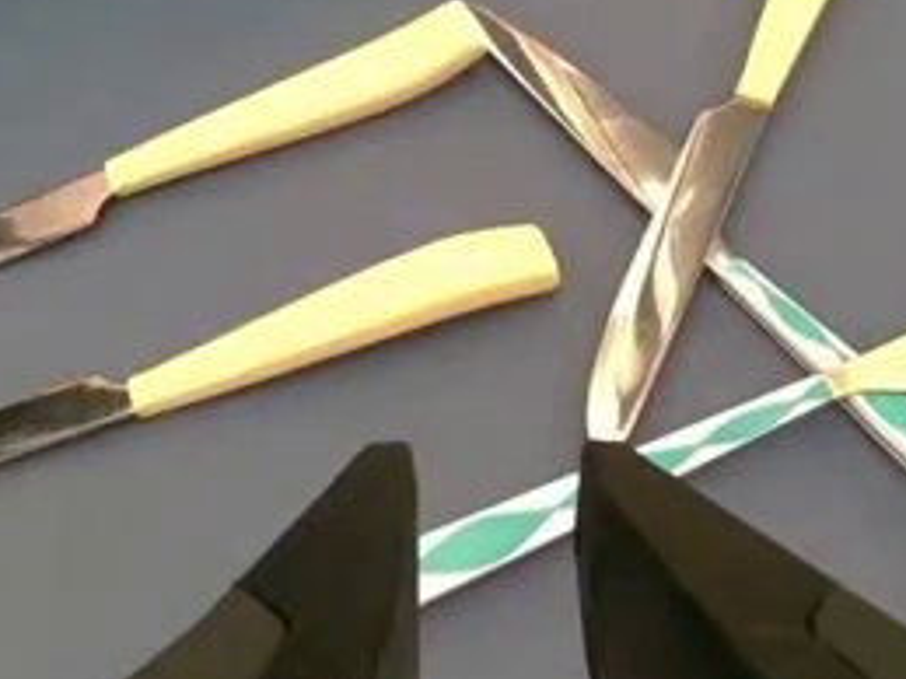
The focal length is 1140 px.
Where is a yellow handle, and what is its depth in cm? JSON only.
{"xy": [491, 267], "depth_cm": 27.9}
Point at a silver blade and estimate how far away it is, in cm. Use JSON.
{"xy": [78, 407], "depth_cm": 28.3}
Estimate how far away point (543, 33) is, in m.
0.326
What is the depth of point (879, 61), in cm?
30.6
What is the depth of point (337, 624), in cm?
7.1
